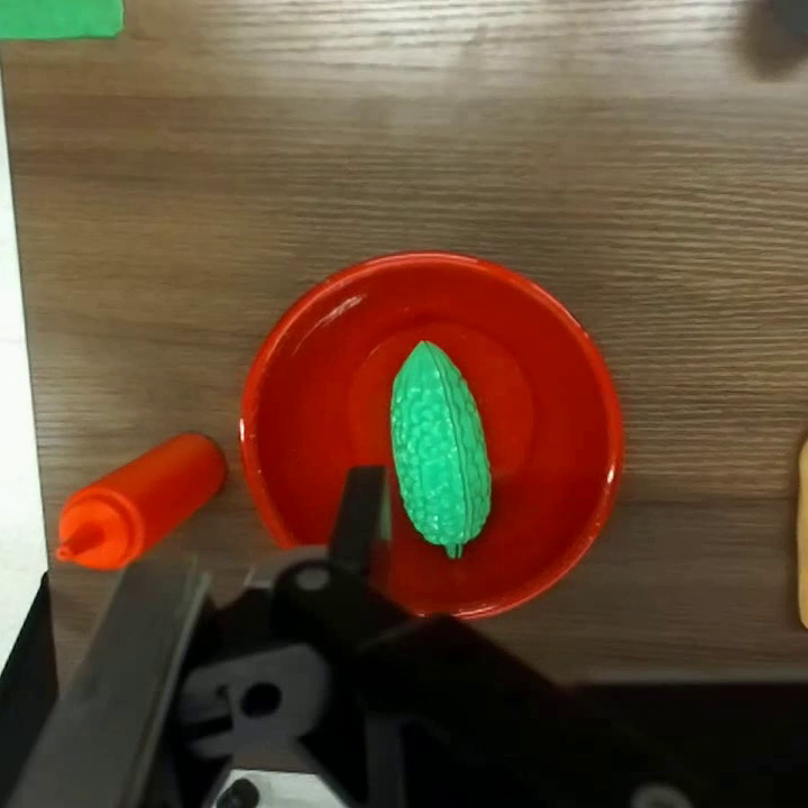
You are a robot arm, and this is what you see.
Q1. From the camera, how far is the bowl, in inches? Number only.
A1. 14.6

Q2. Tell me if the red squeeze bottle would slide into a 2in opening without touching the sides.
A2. yes

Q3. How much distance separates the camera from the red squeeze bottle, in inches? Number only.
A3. 13.5

